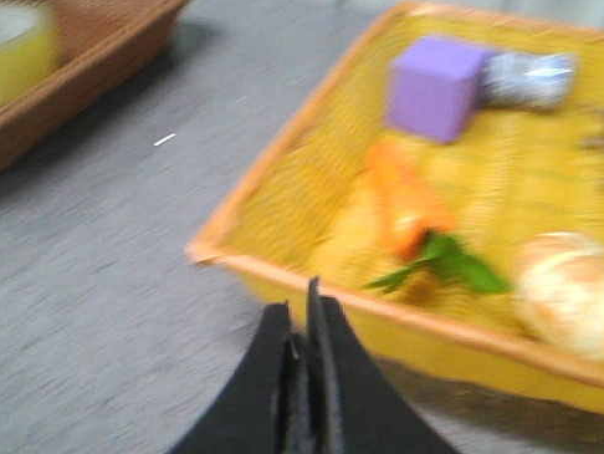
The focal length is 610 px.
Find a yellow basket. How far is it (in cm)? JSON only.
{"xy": [517, 179], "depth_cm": 47.7}
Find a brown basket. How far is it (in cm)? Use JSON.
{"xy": [114, 8], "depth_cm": 68.4}
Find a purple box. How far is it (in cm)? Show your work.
Position in the image: (435, 77)
Edges: (418, 133), (449, 39)
Size in the image = sqrt((449 - 418)**2 + (133 - 39)**2) = 99 px
Physical size ~ 8.4 cm
Distance from the camera = focal length * physical size / size in the image = 610 * 8.4 / 99 = 51.8 cm
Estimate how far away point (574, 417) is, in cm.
32.5
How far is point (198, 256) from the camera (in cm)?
30.0
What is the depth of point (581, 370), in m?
0.26
